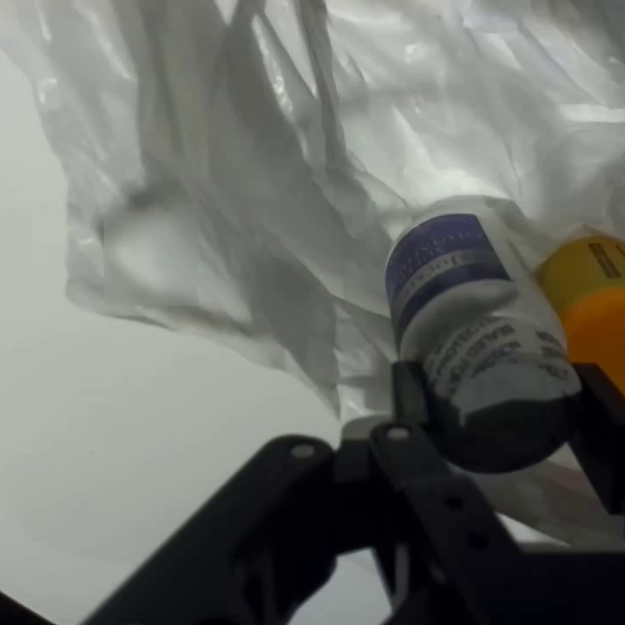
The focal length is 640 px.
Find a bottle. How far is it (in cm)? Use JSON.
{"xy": [473, 318], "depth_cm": 15.1}
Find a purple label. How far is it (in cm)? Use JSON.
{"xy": [443, 257], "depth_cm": 16.8}
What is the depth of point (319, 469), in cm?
11.3
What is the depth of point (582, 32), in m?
0.19
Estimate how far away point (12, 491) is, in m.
0.33
